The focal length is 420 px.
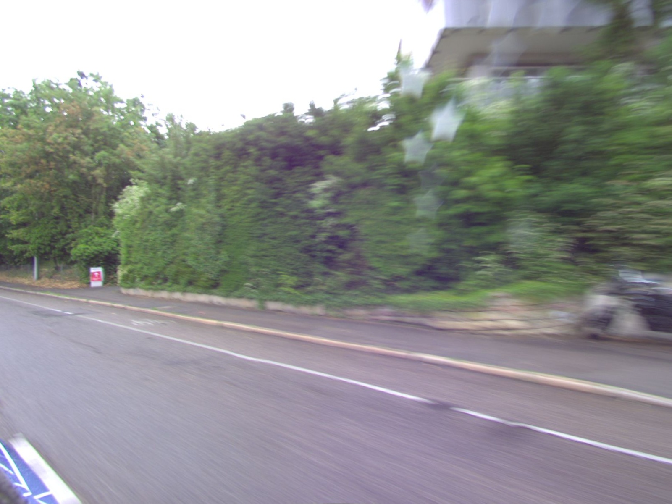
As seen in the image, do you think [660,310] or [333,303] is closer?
[660,310]

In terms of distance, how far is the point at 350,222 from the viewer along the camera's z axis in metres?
10.3

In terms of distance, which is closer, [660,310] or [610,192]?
[660,310]

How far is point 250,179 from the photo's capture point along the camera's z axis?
43.0 feet

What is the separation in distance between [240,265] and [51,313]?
6430 mm

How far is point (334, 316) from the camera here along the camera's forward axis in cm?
1037

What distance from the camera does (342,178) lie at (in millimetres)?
10520

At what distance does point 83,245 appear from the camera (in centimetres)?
2446

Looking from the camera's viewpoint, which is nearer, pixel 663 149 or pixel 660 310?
pixel 660 310

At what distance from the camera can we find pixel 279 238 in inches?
472

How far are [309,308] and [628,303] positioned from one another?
22.7ft

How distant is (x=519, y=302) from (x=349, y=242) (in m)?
4.22

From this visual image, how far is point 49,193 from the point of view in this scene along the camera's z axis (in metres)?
27.9

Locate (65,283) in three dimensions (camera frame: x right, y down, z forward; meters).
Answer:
(-16.98, 1.94, 26.56)

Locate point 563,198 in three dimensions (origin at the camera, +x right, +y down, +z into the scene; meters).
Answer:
(4.23, -0.97, 7.72)

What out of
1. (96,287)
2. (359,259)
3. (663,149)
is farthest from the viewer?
(96,287)

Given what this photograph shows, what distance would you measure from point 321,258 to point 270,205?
7.66 feet

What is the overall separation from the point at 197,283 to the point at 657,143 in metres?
13.2

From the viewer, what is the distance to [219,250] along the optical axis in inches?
539

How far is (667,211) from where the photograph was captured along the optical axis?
7.39m

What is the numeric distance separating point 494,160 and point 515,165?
1196 millimetres

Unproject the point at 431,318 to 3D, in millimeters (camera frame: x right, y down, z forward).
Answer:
(1958, 1320, 8583)

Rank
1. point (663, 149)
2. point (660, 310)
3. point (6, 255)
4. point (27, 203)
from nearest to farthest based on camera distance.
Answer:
point (660, 310) < point (663, 149) < point (27, 203) < point (6, 255)
